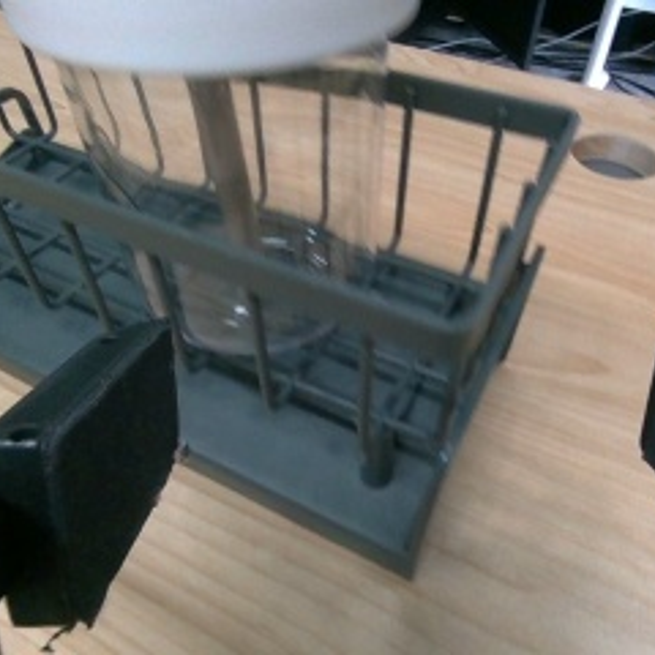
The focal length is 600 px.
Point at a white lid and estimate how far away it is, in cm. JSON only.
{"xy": [184, 36], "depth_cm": 9.2}
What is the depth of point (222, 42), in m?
0.094
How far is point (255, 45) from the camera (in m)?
0.095
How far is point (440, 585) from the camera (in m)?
0.172
